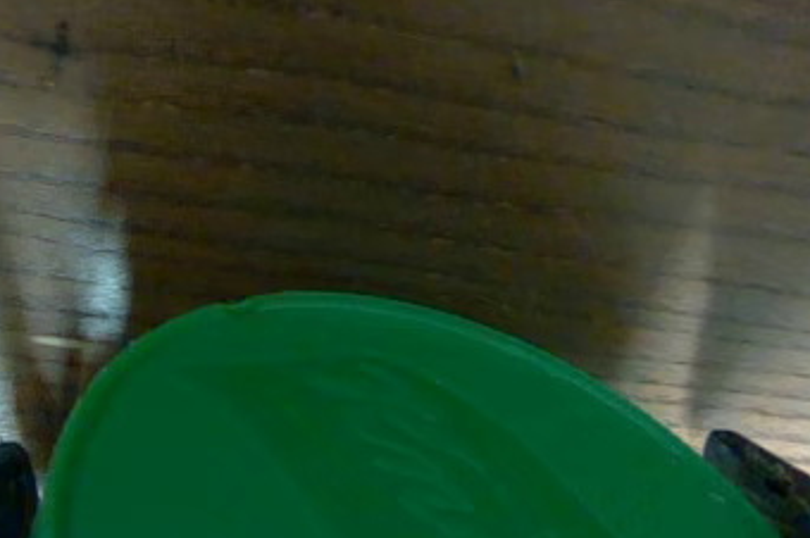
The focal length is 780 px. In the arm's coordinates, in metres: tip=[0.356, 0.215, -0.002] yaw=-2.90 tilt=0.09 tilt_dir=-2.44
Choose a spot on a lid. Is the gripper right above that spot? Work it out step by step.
Lid: at (351, 482)
Spot straight below the gripper: (346, 462)
Gap right in the image ≈ -0.001 m
Gap up in the image ≈ 0.021 m (as if seen from straight overhead; perspective puts the point's pixel below the landing spot)
Image right, in the arm's axes = (cos(yaw), sin(yaw)) = (cos(-2.90), sin(-2.90)) = (-0.971, -0.239)
Image up, in the arm's axes = (-sin(yaw), cos(yaw)) = (0.239, -0.971)
Move = gap right * image right + gap up * image up = -0.001 * (-0.971, -0.239) + 0.021 * (0.239, -0.971) = (0.006, -0.020) m
Target = tip + move = (0.356, 0.215) + (0.006, -0.020) = (0.362, 0.195) m
Distance to move = sqrt(0.006^2 + (-0.020)^2) = 0.021 m
Lined up (within 0.02 m)? 0.021 >= 0.02, so no
